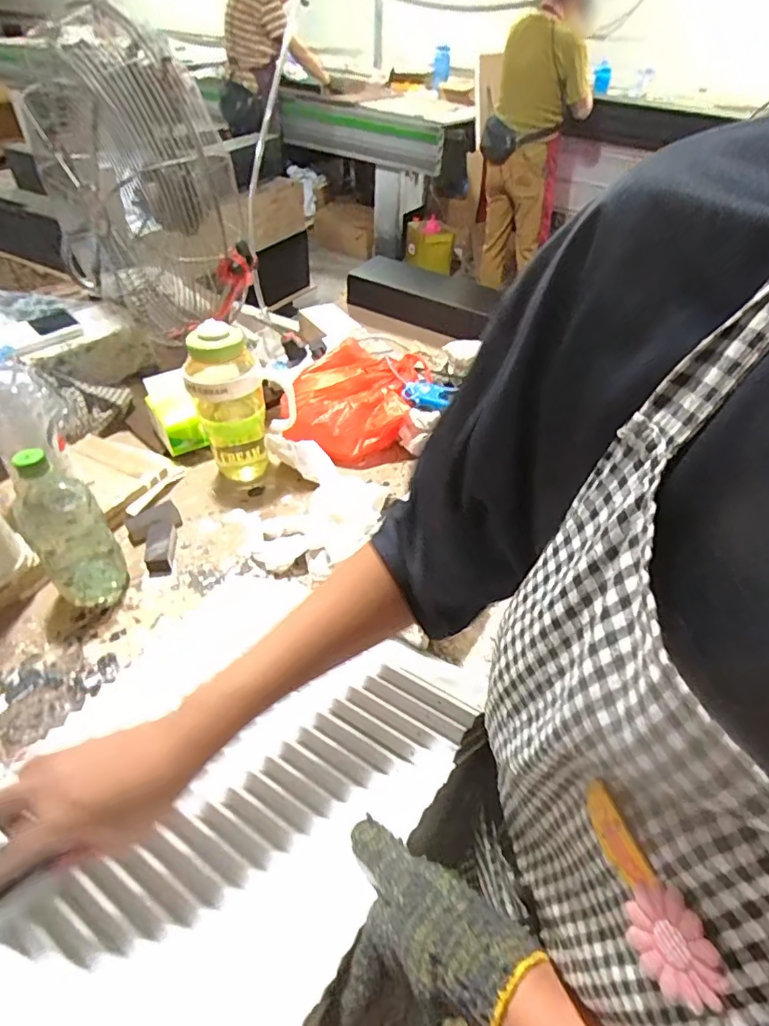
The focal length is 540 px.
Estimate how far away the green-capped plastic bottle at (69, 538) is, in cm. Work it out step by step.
Edges: (15, 453), (115, 605)
Physical span: about 20.7 cm
Span in pixels = sqrt((115 - 15)^2 + (605 - 453)^2) = 182 px
Depth = focal length * physical span / span in pixels = 540 * 20.7 / 182 = 61.4 cm
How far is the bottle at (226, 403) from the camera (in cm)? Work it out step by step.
Edges: (200, 324), (261, 481)
Physical span: about 24.3 cm
Span in pixels = sqrt((261 - 200)^2 + (481 - 324)^2) = 168 px
Depth = focal length * physical span / span in pixels = 540 * 24.3 / 168 = 78.1 cm
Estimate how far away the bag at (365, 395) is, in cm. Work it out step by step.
Edges: (407, 352), (355, 468)
Physical span: about 21.3 cm
Span in pixels = sqrt((407 - 355)^2 + (468 - 352)^2) = 127 px
Depth = focal length * physical span / span in pixels = 540 * 21.3 / 127 = 90.6 cm
